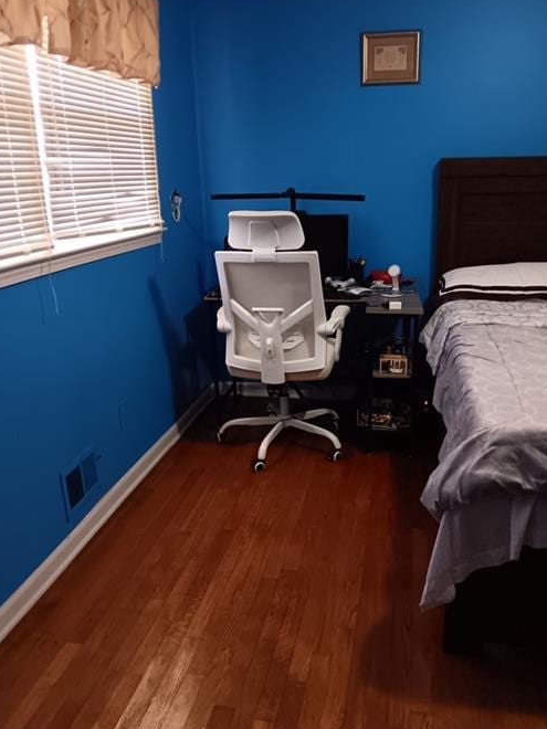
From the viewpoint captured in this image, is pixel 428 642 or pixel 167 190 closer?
pixel 428 642

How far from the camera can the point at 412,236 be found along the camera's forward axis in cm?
348

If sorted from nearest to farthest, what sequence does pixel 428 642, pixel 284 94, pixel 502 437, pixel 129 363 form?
pixel 502 437, pixel 428 642, pixel 129 363, pixel 284 94

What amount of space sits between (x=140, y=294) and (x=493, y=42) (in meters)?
2.25

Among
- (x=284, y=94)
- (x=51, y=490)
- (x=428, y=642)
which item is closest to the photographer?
(x=428, y=642)

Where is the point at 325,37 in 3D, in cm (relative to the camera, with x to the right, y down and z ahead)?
(29, -179, 330)

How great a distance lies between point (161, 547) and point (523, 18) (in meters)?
3.11

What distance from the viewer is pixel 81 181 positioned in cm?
237

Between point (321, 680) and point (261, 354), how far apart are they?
4.94ft

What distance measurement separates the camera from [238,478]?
2854 mm

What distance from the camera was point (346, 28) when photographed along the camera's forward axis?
10.7 feet

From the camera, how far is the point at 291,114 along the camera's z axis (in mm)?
3452

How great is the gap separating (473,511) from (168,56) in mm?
2753

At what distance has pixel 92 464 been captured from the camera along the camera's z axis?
2.45 metres

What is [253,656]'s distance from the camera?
1784 millimetres

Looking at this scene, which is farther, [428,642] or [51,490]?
[51,490]

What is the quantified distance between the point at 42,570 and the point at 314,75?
2857 millimetres

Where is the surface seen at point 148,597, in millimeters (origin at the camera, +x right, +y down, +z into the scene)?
(-432, 806, 2061)

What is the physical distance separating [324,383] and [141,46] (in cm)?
208

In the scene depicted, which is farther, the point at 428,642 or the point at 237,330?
the point at 237,330

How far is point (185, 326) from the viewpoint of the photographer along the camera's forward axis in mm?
3435

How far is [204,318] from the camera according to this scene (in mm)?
3707

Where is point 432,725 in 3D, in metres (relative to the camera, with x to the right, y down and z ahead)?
(0.42, 0.95, 1.54)
